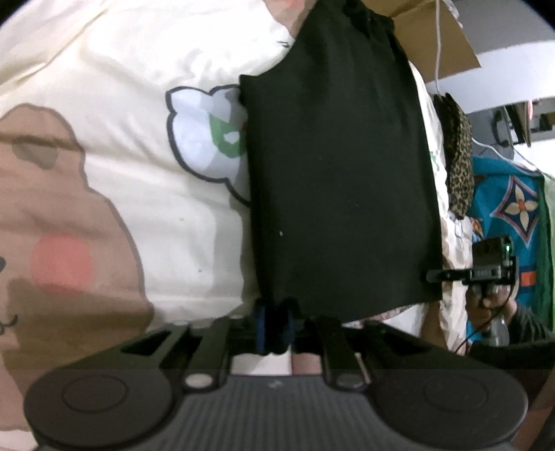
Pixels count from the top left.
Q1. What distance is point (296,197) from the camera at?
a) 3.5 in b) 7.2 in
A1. b

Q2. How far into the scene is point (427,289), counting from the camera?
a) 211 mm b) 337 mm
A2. b

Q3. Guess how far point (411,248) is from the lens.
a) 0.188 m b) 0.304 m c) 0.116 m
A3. b

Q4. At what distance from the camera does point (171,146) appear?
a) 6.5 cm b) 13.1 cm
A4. b

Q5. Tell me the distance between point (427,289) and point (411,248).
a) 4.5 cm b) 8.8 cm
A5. b

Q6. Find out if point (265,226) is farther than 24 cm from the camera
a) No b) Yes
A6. a

